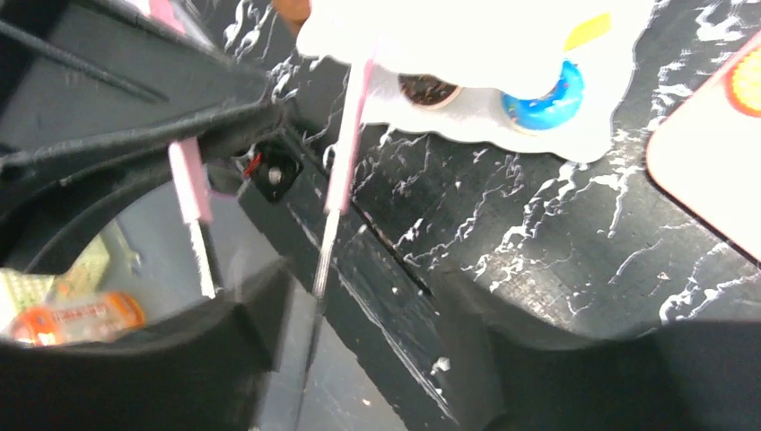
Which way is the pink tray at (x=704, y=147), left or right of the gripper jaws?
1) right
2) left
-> 1
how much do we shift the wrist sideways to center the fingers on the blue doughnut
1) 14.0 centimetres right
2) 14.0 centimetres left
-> 1
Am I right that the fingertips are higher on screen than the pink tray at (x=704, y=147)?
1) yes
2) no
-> 2
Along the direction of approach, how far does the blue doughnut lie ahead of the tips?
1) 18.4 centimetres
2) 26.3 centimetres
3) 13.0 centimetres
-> 1
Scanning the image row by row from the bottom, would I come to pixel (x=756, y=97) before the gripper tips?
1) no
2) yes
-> 1
